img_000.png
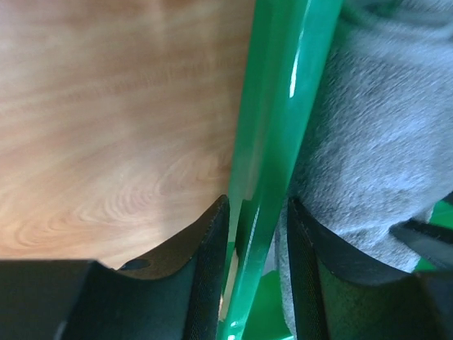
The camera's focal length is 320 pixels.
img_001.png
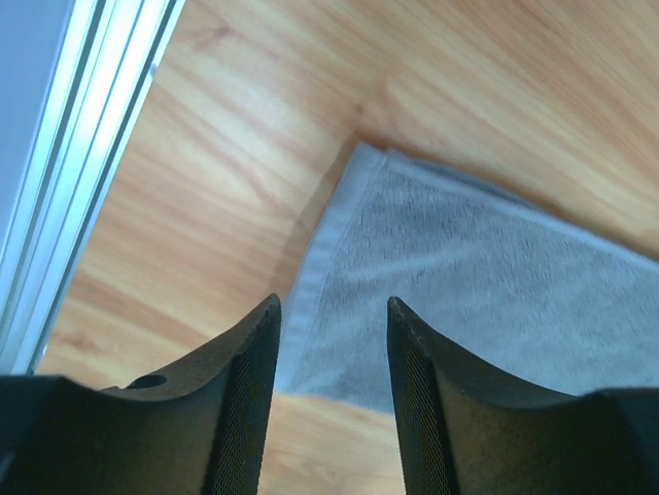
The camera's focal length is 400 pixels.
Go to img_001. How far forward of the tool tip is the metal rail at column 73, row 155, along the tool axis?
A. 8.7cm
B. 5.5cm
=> A.
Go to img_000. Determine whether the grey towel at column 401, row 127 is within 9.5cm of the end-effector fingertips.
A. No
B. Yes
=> B.
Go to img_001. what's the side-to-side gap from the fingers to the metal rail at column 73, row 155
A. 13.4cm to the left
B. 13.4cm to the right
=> A.
